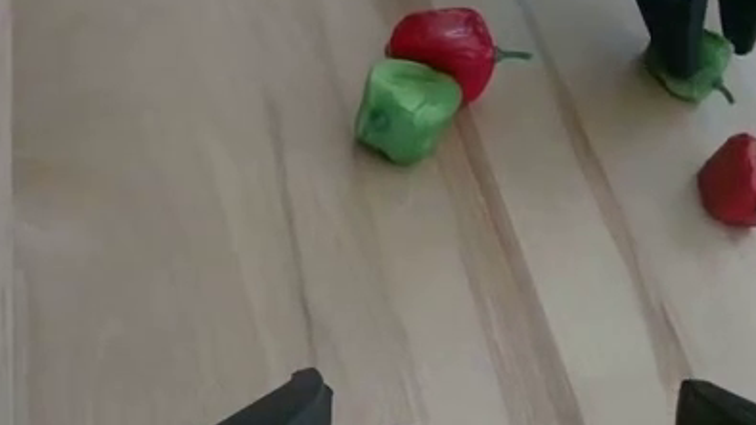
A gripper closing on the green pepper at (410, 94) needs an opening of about 2.6 centimetres.
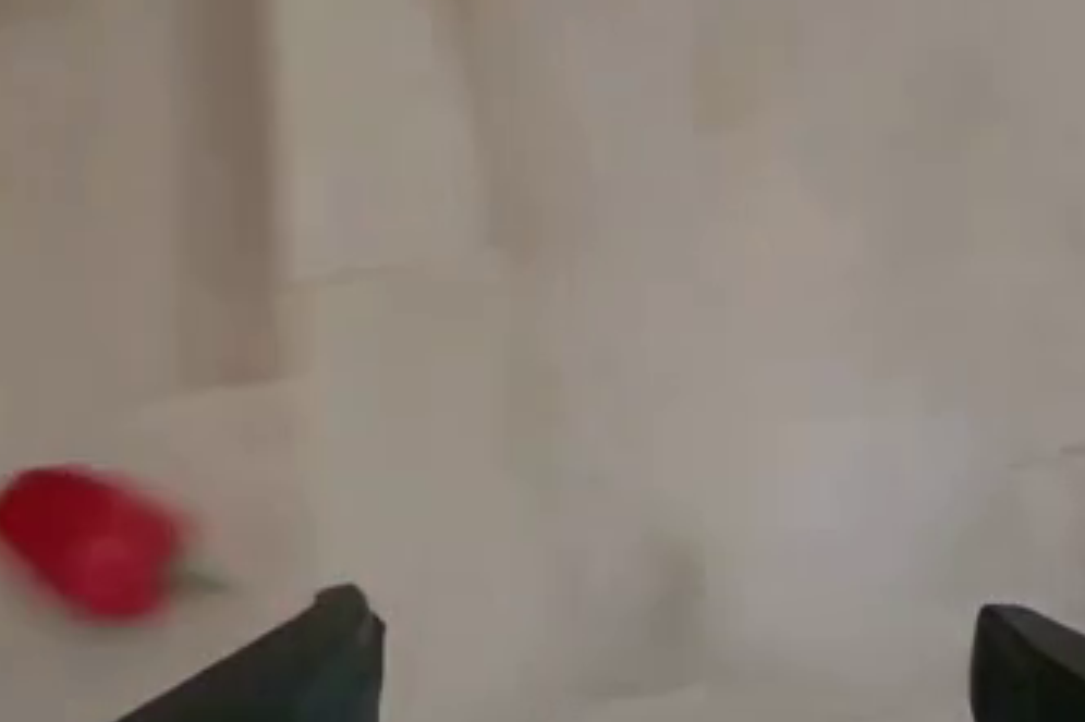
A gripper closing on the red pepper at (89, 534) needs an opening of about 2.3 centimetres.
